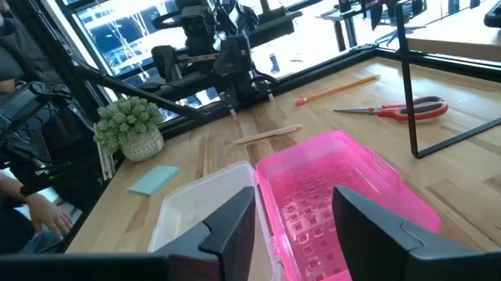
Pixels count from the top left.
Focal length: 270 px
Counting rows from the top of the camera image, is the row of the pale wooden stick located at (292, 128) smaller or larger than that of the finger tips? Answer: The row number is smaller for the pale wooden stick located at (292, 128).
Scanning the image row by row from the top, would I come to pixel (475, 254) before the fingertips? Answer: No.
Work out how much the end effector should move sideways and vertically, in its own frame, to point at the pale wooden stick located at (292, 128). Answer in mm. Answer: You'd move 28 mm to the right and 85 mm down.
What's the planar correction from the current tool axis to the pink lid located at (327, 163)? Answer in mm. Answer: The in-plane displacement from the gripper axis to the pink lid located at (327, 163) amounts to 68 mm to the right and 94 mm down.
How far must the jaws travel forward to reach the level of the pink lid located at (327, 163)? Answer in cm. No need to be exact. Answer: 26 cm more.
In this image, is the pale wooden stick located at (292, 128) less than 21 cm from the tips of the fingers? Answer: no
